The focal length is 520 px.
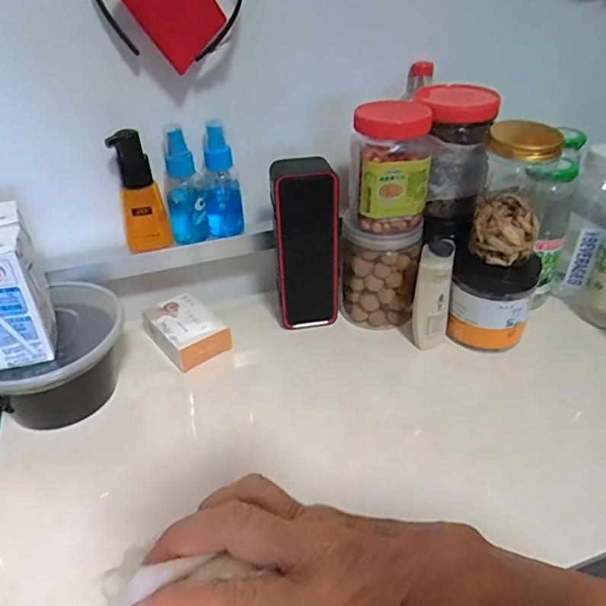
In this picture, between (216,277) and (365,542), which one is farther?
(216,277)

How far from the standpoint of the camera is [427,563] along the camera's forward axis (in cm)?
23.3

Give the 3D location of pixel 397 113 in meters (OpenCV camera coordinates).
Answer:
(0.088, -0.177, 0.488)

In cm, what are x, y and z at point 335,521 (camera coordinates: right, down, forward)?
(1.5, 10.4, 24.7)

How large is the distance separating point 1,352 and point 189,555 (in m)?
0.275

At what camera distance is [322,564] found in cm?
22.2

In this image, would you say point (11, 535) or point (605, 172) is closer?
point (11, 535)

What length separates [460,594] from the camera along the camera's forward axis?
0.229 m

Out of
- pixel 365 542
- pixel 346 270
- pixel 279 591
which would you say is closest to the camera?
pixel 279 591

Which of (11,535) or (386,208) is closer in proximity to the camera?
(11,535)

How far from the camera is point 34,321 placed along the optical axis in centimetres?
40.7

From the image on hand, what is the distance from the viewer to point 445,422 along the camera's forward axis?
49.2 centimetres

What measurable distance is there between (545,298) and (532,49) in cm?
30.1

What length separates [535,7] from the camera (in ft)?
1.890

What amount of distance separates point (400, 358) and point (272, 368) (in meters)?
0.132

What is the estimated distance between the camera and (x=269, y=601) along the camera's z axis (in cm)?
21.1

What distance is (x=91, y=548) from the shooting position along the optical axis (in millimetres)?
375

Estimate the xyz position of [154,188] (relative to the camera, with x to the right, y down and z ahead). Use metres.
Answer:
(-0.148, -0.115, 0.521)

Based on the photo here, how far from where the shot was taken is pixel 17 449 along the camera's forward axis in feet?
1.488

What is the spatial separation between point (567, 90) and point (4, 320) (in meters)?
0.652

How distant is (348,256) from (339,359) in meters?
0.108

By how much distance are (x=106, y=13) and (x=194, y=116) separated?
111 millimetres

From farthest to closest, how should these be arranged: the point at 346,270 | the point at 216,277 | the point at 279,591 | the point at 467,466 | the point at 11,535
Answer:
the point at 216,277, the point at 346,270, the point at 467,466, the point at 11,535, the point at 279,591
